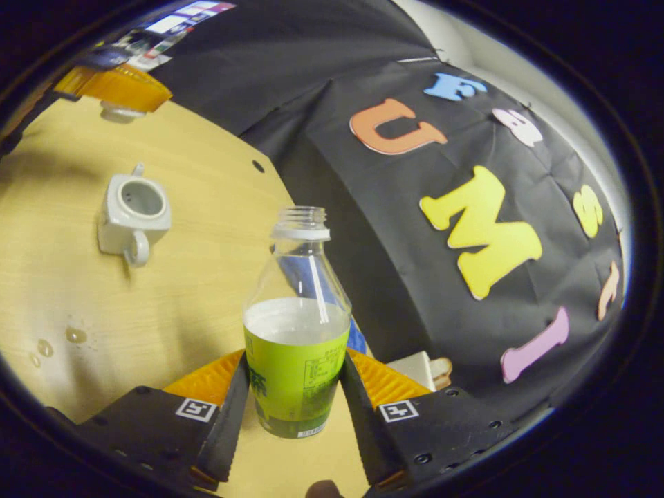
Tell which is farther away: the spot at pixel <371, 273> or the spot at pixel <122, 246>.
The spot at pixel <371, 273>
Tell which is farther away: the spot at pixel <244, 263> or the spot at pixel <182, 348>.
The spot at pixel <244, 263>
Tell which is farther away: the spot at pixel <462, 341> or the spot at pixel <167, 210>.
The spot at pixel <462, 341>
Estimate how far the spot at pixel <182, 348> lies from the spot at pixel <438, 313> in the physical scene. Roughly is fine. Spell it out.
Five hundred eighty-six millimetres
What depth does the camera see the spot at pixel <438, 313> at? Roughly is fine. Spell it out.
Five hundred thirty-seven millimetres
